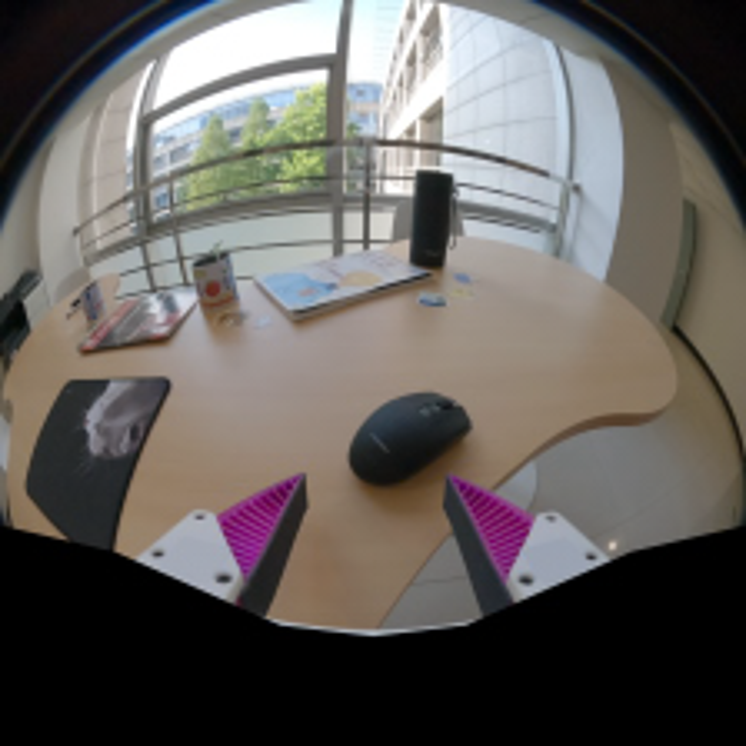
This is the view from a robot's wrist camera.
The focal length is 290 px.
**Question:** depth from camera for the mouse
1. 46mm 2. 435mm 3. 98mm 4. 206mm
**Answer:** 4.

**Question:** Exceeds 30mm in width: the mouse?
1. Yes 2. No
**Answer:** 1.

